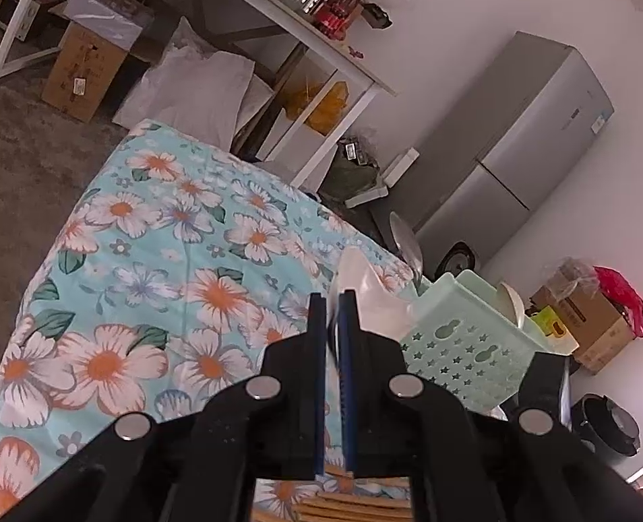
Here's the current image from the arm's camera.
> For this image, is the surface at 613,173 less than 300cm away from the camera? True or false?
True
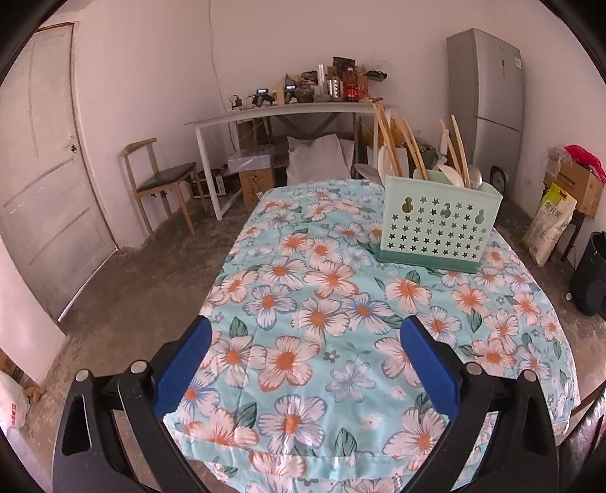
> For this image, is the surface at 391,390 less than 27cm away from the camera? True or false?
True
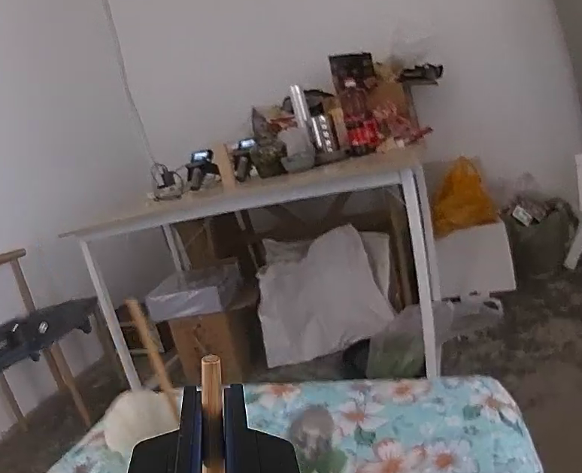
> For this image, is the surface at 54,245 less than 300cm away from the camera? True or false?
True
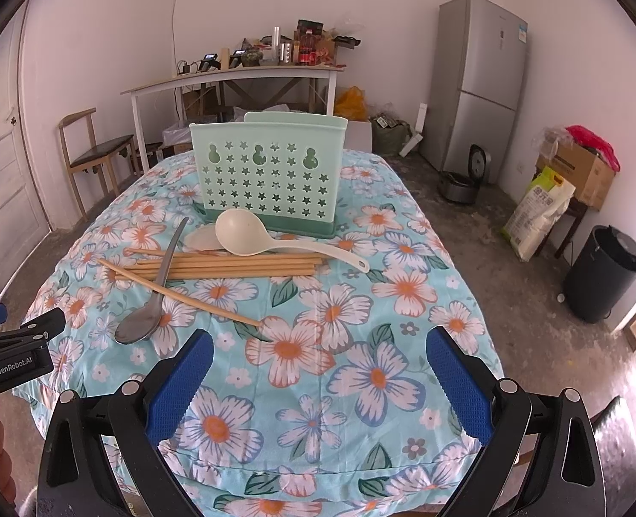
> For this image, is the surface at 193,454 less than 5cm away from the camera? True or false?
False
